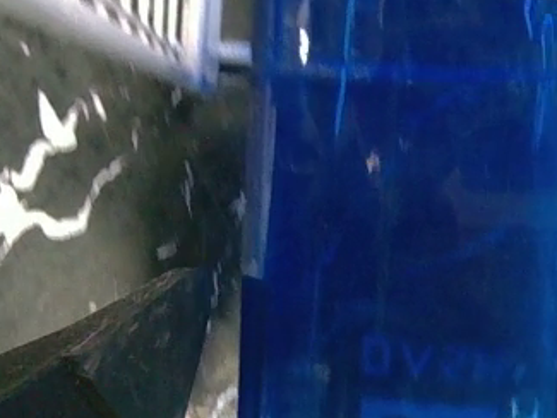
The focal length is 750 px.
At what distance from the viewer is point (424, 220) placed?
12.4cm

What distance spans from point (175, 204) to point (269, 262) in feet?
0.20

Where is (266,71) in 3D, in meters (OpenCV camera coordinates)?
(-0.002, -0.023, 0.128)

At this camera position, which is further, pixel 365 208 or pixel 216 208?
pixel 216 208

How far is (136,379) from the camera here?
11.9 centimetres

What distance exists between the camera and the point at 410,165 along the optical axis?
12.4cm

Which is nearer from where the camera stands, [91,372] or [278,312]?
[91,372]

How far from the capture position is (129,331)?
0.12m

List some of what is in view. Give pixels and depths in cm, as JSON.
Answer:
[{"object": "blue bottle", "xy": [431, 110], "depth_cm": 12.2}]

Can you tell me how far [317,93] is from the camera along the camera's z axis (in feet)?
0.41

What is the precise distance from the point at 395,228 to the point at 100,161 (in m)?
0.09

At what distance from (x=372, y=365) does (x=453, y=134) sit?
0.137 feet

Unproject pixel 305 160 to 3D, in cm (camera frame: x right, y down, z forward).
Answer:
(0.5, -0.8, 12.7)

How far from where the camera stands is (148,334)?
12.4 cm

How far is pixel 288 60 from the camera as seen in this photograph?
0.13 metres

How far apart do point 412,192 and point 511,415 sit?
0.137 feet

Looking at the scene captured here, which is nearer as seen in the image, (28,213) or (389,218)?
(389,218)

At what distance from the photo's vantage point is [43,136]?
18.7 centimetres
